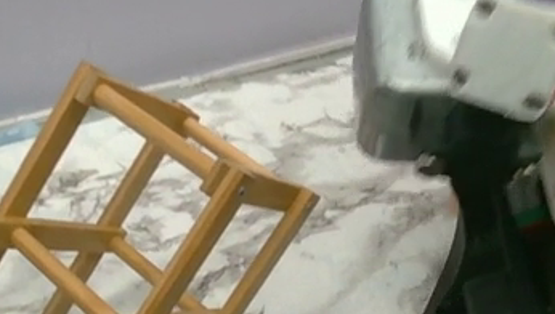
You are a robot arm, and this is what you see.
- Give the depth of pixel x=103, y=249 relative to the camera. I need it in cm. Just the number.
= 50.4
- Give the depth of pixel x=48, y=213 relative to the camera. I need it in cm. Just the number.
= 63.5
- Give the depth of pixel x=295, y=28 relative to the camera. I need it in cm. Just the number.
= 85.3
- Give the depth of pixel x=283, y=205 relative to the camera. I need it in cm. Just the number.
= 45.1
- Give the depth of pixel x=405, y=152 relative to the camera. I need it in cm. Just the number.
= 15.8
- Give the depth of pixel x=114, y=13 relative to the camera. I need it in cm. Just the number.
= 71.2
